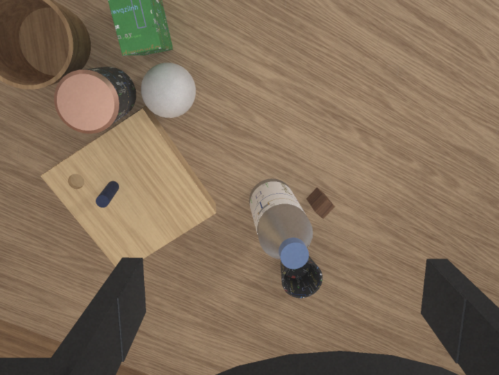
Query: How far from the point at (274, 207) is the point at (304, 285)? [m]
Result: 0.186
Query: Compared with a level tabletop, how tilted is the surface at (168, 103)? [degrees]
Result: 22
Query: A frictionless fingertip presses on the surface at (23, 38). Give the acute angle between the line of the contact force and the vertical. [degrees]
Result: 0
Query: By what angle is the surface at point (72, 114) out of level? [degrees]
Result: 0
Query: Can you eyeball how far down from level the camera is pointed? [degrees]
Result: 73
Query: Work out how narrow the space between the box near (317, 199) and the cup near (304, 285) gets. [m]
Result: 0.065
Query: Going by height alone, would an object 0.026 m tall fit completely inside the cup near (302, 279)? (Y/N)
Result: Y
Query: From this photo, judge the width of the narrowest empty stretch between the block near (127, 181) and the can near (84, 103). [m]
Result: 0.004
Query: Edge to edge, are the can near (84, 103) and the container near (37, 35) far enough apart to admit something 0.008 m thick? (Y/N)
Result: N
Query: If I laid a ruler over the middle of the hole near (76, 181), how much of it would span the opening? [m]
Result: 0.020
